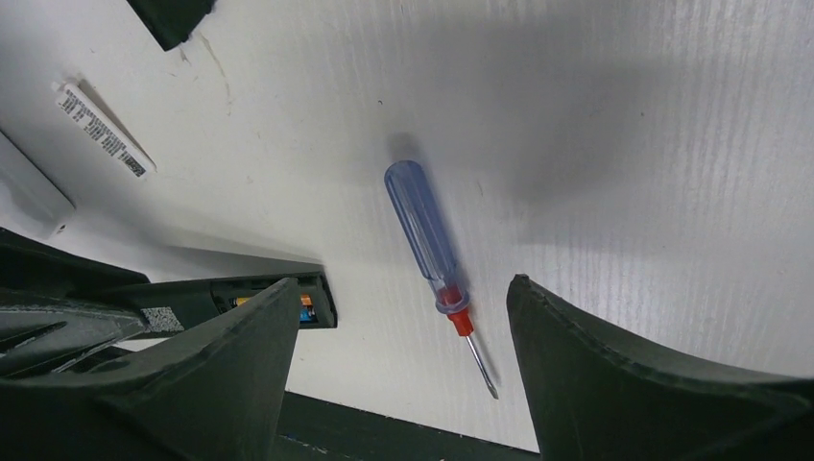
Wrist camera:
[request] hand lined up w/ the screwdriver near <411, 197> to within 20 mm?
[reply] Yes
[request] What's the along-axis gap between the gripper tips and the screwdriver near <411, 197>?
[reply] 3.5 cm
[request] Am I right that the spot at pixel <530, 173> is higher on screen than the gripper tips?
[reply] Yes
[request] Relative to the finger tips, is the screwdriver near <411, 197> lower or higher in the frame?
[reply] Higher
